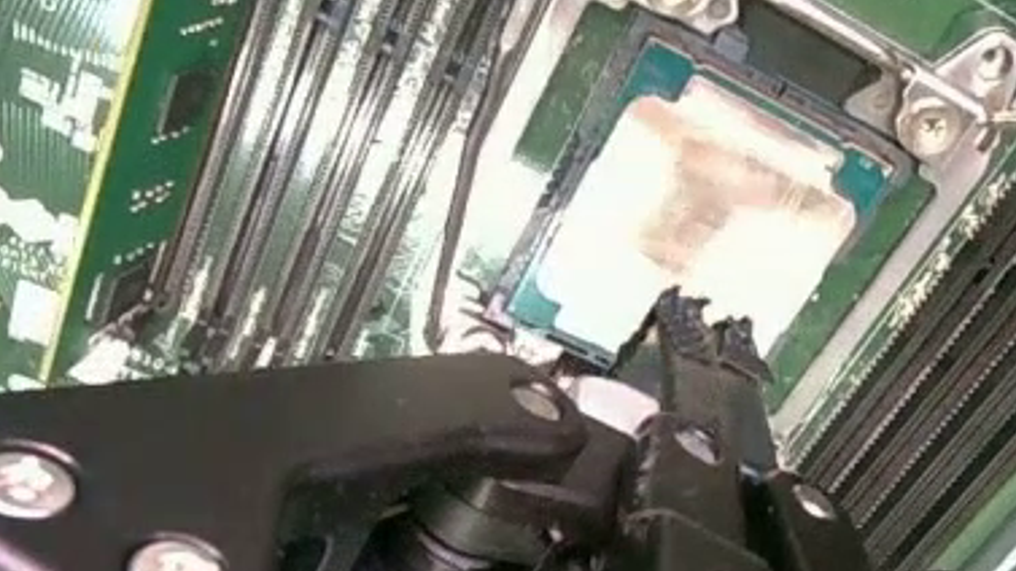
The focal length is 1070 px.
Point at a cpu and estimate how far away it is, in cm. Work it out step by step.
Pixel: (699, 211)
Edge pixels: (582, 175), (802, 307)
Apparent span = √((802 − 582)² + (307 − 175)²) = 257 px
Real span ≈ 4.3 cm
Depth = focal length × real span / apparent span = 1070 × 4.3 / 257 = 17.9 cm
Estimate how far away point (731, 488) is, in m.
0.124
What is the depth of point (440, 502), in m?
0.107
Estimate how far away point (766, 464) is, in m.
0.139
